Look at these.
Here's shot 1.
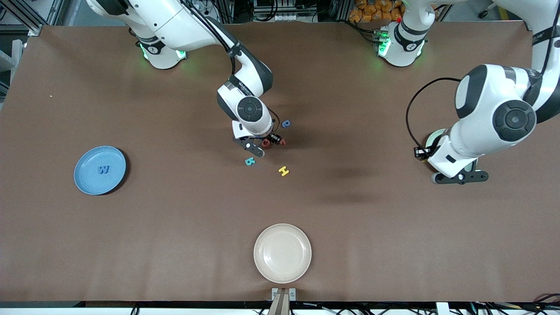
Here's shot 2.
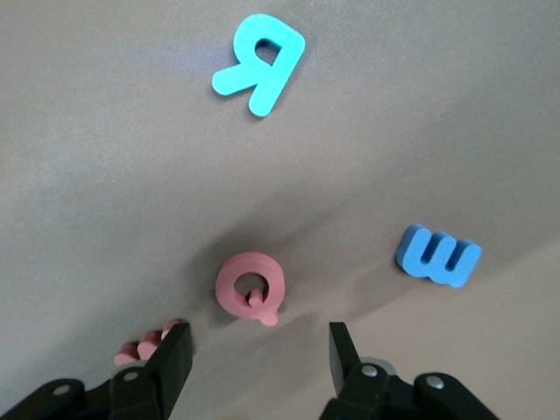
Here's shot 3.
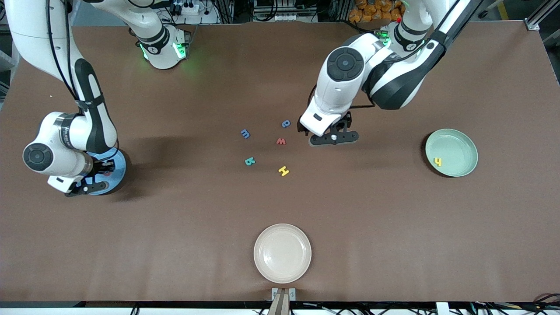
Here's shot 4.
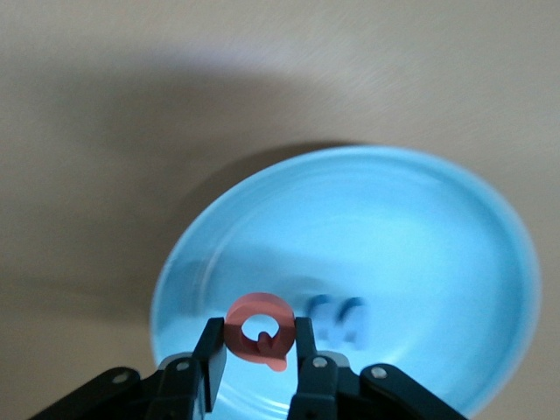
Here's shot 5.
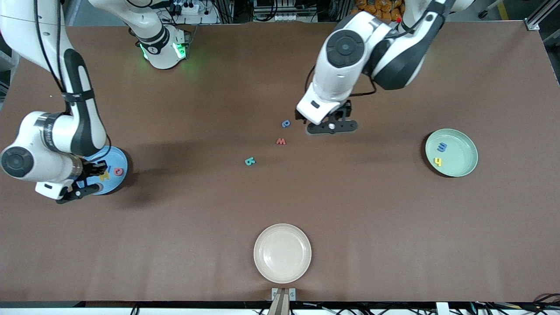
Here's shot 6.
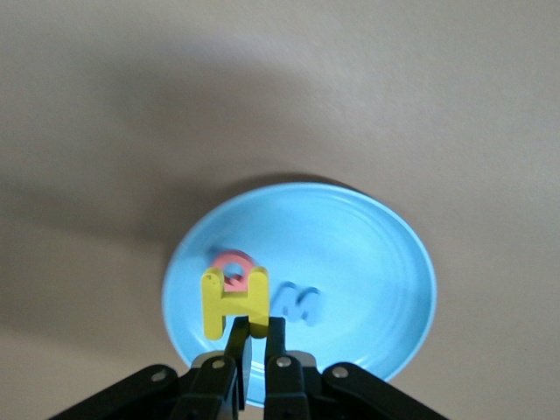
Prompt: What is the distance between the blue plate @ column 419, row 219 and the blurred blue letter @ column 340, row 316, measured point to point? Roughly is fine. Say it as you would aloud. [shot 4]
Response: three inches

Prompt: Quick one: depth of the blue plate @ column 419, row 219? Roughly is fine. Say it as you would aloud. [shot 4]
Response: seven inches

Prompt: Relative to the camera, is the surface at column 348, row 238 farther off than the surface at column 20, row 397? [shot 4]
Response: nope

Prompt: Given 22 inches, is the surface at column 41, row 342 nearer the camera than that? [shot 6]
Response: yep

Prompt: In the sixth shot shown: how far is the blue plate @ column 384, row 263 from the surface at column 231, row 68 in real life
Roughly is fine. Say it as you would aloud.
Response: seven inches

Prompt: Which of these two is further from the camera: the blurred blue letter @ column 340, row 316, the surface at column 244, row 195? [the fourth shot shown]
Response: the blurred blue letter @ column 340, row 316

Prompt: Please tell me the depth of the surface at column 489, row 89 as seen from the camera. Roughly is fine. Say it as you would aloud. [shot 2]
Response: six inches

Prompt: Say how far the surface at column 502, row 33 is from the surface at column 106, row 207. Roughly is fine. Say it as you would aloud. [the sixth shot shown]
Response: eleven inches

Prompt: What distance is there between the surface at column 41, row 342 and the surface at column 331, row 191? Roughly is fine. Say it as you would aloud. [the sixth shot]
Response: eleven inches

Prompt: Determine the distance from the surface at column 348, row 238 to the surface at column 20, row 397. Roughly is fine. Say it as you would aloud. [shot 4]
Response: nine inches

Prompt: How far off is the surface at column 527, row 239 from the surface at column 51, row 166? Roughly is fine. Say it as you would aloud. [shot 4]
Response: ten inches

